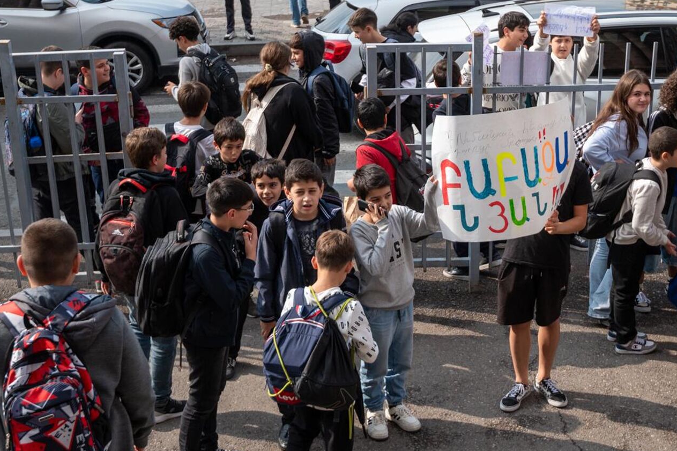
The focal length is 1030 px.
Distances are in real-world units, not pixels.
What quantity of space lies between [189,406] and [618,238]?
287 cm

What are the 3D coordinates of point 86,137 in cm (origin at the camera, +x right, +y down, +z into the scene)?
(-179, -62, 740)

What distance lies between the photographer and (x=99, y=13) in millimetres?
13834

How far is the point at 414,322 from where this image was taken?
276 inches

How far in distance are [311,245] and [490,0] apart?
7.81 metres

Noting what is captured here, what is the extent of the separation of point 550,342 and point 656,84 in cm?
271

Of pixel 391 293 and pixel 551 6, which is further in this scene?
pixel 551 6

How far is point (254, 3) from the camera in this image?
21.1m

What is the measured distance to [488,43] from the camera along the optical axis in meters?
9.55

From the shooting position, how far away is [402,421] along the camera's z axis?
581cm

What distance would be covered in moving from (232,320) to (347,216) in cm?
88

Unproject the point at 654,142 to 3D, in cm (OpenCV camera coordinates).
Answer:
(188, -49, 611)

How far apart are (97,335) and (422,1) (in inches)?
358

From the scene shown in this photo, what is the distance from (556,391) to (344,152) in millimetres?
5418

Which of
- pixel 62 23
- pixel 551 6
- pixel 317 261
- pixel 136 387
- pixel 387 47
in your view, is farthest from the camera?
pixel 62 23

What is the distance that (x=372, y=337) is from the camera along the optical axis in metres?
4.88

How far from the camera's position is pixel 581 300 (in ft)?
24.5

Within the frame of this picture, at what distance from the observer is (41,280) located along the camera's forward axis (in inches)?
154

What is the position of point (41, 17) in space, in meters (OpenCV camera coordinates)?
(-3.91, -2.72, 13.68)

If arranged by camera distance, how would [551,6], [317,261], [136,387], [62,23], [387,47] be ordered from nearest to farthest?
1. [136,387]
2. [317,261]
3. [387,47]
4. [551,6]
5. [62,23]

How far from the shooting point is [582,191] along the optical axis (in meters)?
5.72

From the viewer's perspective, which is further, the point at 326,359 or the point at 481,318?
the point at 481,318

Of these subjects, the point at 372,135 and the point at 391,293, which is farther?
the point at 372,135
